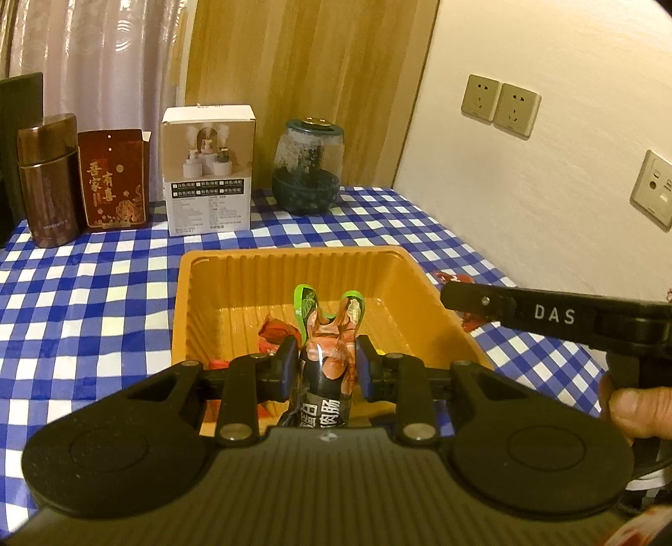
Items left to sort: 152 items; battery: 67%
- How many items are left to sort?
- There are 152 items left to sort.
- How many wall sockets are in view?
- There are three wall sockets in view.
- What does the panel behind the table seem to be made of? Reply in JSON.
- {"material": "wood"}
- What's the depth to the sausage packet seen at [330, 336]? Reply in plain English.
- About 0.15 metres.
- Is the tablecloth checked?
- Yes, it is.
